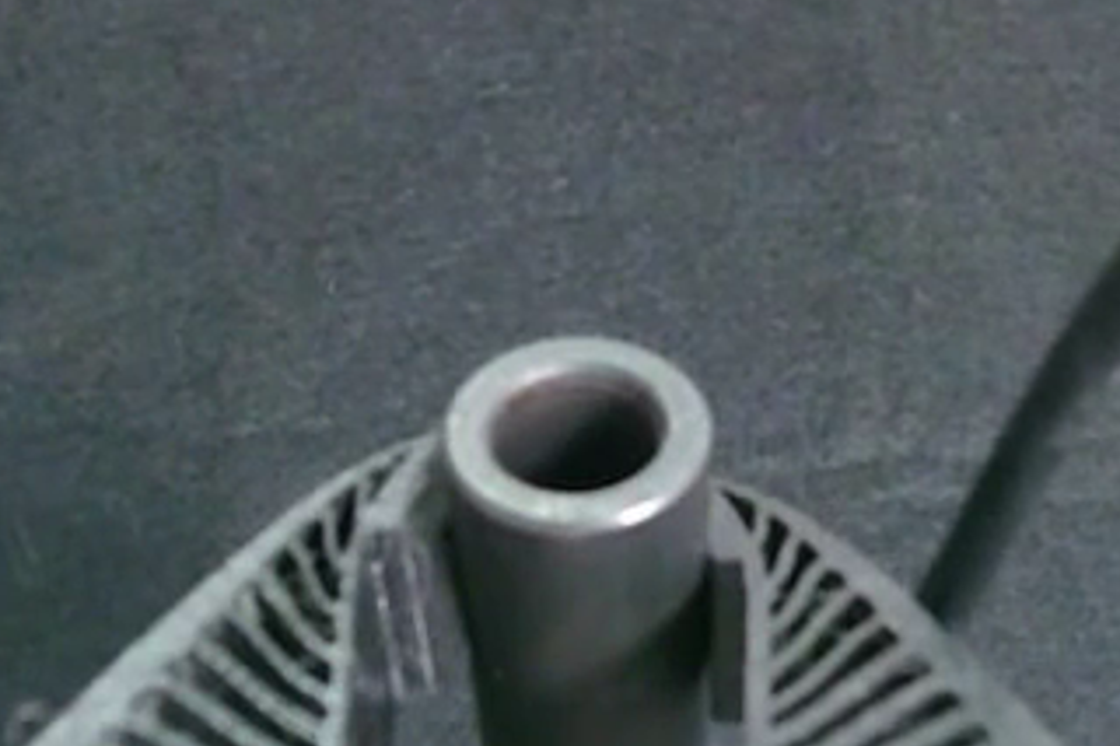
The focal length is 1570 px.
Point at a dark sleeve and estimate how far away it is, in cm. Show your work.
Pixel: (579, 642)
Endpoints: (453, 579), (712, 579)
Size in pixels = 712 − 453 = 259 px
Real size ≈ 2.0 cm
Depth = focal length × real size ÷ size in pixels = 1570 × 2.0 ÷ 259 = 12.1 cm
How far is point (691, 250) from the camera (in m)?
0.250
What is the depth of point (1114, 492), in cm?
23.8
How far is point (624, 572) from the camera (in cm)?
11.3
